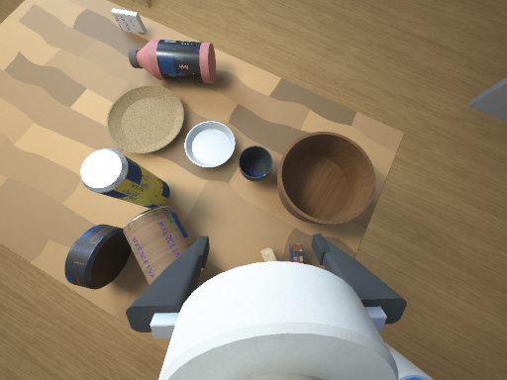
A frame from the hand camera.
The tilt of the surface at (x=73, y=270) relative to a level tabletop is 23°.
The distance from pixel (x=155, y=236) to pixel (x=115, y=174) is 9 centimeters.
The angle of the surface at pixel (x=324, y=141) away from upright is 3°.
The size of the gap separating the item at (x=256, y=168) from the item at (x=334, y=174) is 1 centimeter.
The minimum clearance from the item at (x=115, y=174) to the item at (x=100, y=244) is 4 centimeters.
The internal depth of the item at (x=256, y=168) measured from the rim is 4 centimeters.
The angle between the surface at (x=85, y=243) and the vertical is 66°.
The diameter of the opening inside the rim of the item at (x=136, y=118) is 14 centimeters.
